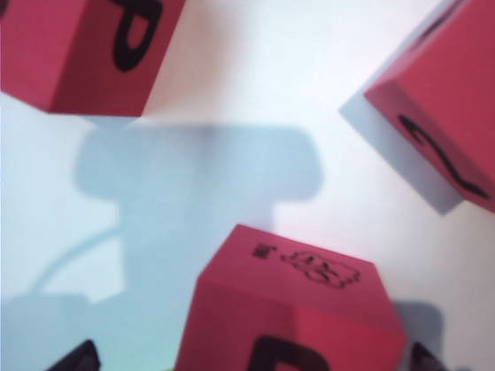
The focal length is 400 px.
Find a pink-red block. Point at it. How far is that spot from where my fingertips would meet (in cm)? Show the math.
Where the fingertips would meet: at (251, 357), depth ≈ 9.5 cm
Pink-red block: at (294, 325), depth ≈ 9.4 cm
Ahead = object depth − fingertip depth = 9.4 − 9.5 = -0.1 cm
Right of the fingertips ≈ 1.0 cm
Down from the fingertips ≈ -0.8 cm
Straight-line distance = √(ahead² + right² + down²) = √((-0.1)² + 1.0² + (-0.8)²) = 1.3 cm
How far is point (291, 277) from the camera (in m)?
0.108
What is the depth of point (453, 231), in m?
0.139
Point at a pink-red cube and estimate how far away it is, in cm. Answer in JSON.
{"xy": [85, 43], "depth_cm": 9.0}
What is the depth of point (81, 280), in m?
0.149
